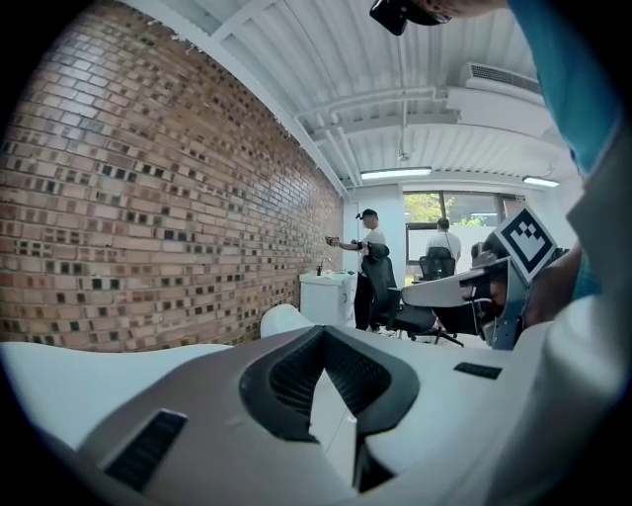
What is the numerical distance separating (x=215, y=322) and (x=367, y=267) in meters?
1.344

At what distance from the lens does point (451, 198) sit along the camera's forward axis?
2.779 metres

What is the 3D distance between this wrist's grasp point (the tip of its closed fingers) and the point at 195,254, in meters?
0.949

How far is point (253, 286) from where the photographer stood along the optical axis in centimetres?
112.5

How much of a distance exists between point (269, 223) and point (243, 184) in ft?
1.340

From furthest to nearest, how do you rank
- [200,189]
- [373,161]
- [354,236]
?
[354,236], [373,161], [200,189]

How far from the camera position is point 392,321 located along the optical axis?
110.7cm

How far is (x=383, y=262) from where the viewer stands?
157.9cm

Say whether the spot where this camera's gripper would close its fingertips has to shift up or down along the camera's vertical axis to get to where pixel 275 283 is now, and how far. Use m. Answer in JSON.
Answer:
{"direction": "down", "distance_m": 0.284}

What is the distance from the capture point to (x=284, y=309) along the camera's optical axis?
118.5 centimetres

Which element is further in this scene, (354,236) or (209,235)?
(354,236)

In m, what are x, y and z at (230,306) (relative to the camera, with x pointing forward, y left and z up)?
(0.924, 0.627, -0.419)

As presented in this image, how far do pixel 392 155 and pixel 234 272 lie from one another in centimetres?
312.4

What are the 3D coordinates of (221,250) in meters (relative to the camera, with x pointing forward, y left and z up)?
(0.882, 0.644, -0.018)

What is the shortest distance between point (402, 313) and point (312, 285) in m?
0.994

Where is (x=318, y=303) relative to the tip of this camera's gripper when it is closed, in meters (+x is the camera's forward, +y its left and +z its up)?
(1.549, 0.016, -0.596)

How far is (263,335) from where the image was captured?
100.2 cm

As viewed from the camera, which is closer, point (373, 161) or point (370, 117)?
point (370, 117)

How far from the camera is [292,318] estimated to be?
1185 mm

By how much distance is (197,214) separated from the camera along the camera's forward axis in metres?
0.720

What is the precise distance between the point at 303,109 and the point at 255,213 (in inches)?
62.60

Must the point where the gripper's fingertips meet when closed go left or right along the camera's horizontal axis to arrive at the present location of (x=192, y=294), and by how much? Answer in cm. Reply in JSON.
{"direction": "left", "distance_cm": 74.3}

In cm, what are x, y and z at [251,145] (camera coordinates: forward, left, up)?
(103.2, 56.3, 84.7)

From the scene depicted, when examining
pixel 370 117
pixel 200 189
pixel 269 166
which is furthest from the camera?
pixel 370 117

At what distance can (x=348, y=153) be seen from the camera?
2.118m

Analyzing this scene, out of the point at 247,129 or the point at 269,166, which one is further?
the point at 269,166

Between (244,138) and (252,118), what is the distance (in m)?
0.263
